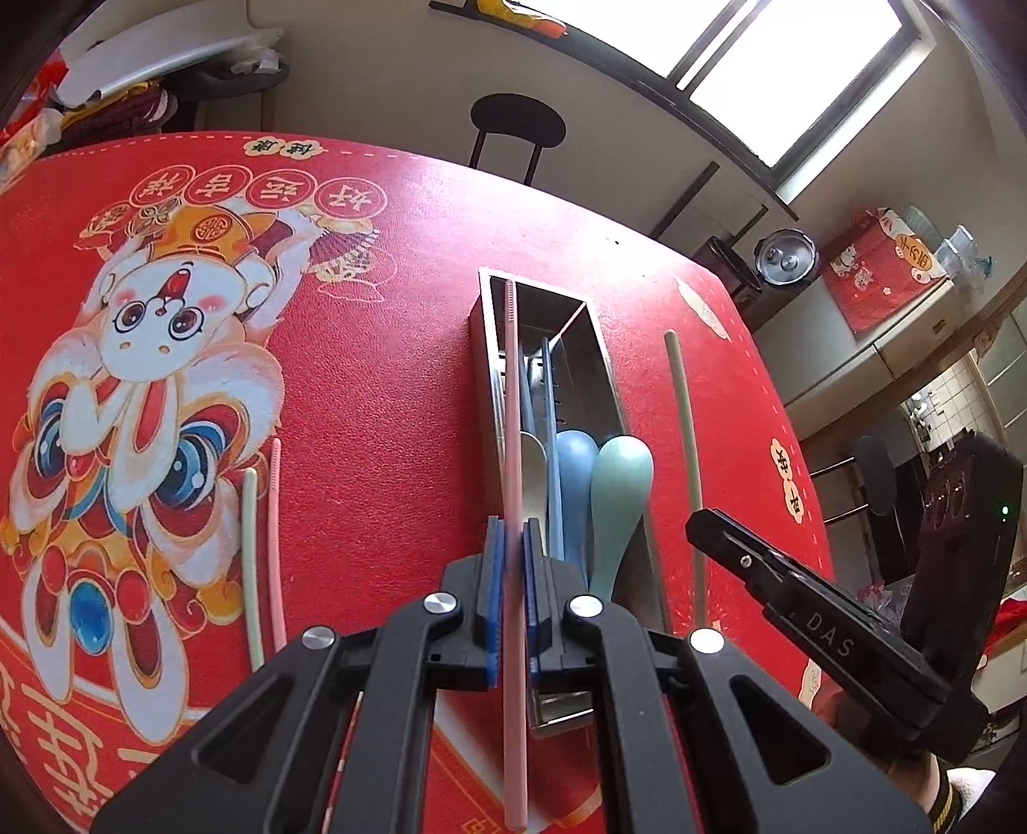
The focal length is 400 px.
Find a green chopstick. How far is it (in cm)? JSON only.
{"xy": [251, 552], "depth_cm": 15.5}
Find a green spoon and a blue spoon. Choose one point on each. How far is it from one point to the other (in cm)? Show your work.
Green spoon: at (620, 475), depth ≈ 22.2 cm
Blue spoon: at (575, 462), depth ≈ 23.9 cm
Difference in the image plane ≈ 2.5 cm
Depth difference = 23.9 - 22.2 = 1.7 cm
Total distance = sqrt(difference in the image plane^2 + depth difference^2) = sqrt(2.5^2 + 1.7^2) = 3.0 cm
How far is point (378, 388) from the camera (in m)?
0.234
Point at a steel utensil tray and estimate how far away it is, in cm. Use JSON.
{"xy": [483, 334], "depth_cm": 25.5}
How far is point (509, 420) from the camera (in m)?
0.150
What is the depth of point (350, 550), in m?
0.184
